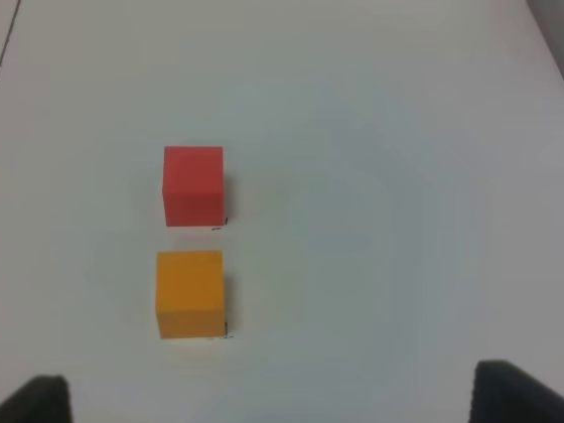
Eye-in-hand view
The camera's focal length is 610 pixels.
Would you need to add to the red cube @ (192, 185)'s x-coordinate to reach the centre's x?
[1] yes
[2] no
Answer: 1
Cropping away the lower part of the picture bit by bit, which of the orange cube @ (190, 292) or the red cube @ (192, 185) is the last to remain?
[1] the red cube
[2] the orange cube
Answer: 1
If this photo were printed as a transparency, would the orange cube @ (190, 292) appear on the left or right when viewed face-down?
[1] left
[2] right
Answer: 2
